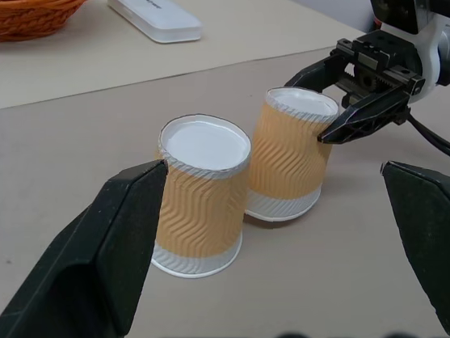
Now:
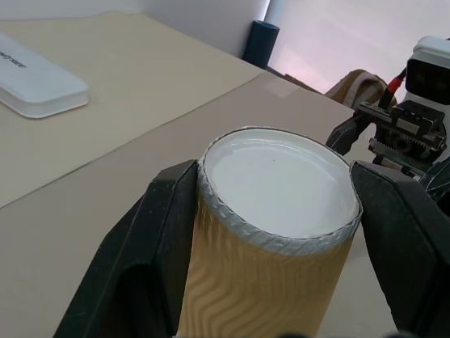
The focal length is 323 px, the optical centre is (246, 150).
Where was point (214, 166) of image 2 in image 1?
moved
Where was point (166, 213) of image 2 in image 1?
on the gripper
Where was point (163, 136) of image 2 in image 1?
[253, 66]
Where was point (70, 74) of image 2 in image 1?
[190, 16]
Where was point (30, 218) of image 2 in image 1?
[141, 92]
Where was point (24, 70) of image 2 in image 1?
[160, 10]
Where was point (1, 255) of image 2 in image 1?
[119, 105]
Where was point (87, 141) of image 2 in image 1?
[192, 60]
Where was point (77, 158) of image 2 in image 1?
[181, 67]
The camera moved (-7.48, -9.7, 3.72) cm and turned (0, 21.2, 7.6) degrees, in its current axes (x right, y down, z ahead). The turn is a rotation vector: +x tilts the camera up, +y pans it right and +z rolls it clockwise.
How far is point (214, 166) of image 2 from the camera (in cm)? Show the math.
Match in image 1: it moved, so can't triangulate
Estimated depth ≈ 10.8 cm
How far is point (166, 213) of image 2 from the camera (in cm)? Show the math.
Match in image 1: it moves with the camera, so can't triangulate
Estimated depth ≈ 6.8 cm
